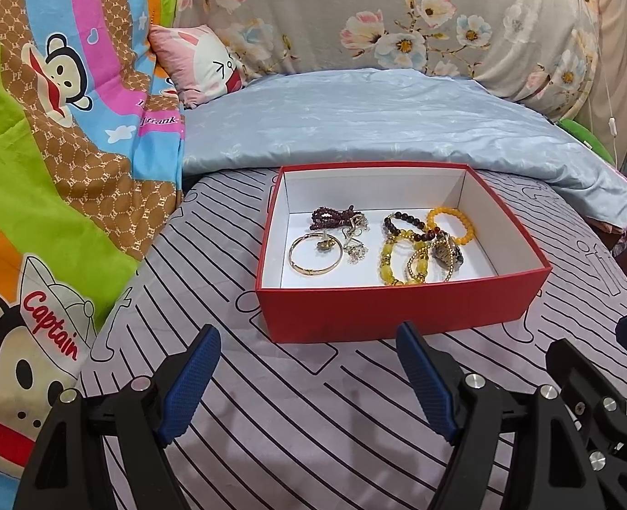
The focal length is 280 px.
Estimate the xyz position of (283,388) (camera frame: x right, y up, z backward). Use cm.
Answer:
(-2.1, -9.7, -18.7)

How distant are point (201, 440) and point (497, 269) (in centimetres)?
30.9

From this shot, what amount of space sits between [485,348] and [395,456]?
0.116 m

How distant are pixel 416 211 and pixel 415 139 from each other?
181 millimetres

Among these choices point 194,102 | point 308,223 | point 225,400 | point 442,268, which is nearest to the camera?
point 225,400

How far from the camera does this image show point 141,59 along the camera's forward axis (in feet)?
1.809

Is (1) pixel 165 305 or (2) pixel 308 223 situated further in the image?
(2) pixel 308 223

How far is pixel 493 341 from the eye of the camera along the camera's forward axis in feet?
0.648

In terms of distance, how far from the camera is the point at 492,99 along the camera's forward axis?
831mm

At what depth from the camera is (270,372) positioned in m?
0.197

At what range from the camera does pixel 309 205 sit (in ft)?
1.109

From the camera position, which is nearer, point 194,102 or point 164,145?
point 164,145

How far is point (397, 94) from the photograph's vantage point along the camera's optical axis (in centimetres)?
75.2

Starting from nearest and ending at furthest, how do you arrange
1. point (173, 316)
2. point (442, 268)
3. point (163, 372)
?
1. point (163, 372)
2. point (173, 316)
3. point (442, 268)

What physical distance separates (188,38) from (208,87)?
20.6cm

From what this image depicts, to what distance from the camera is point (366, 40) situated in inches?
34.30

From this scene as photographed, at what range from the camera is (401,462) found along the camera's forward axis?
0.461 feet

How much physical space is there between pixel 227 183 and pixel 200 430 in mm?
358

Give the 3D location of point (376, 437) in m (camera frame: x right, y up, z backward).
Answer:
(0.043, -0.122, -0.156)

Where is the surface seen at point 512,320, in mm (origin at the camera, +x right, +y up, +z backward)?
(184, -61, -207)

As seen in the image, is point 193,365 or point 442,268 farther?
point 442,268

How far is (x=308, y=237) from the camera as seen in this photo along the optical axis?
0.309 metres

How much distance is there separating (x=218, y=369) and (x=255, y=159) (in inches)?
13.17
